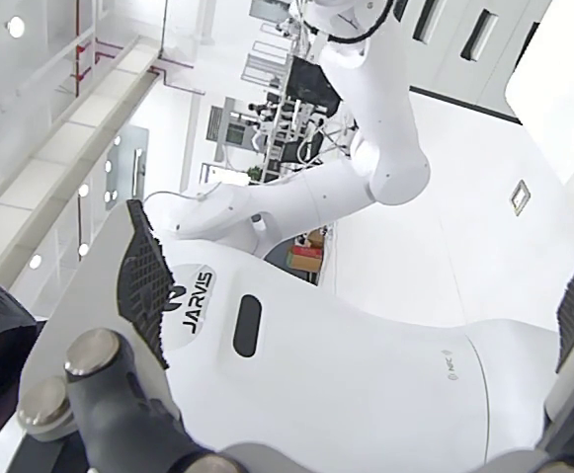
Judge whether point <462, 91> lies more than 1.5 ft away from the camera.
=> Yes.
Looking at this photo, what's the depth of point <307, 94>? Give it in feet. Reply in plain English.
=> I'd say 10.9 ft.
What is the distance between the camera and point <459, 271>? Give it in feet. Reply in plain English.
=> It's roughly 8.5 ft from the lens.
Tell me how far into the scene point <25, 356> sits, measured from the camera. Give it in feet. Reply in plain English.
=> Roughly 1.8 ft.
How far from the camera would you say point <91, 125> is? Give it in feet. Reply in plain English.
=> Maybe 18.6 ft.
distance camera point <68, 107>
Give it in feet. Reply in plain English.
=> That's 19.4 ft.
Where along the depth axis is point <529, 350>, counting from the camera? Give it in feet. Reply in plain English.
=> Around 1.7 ft.
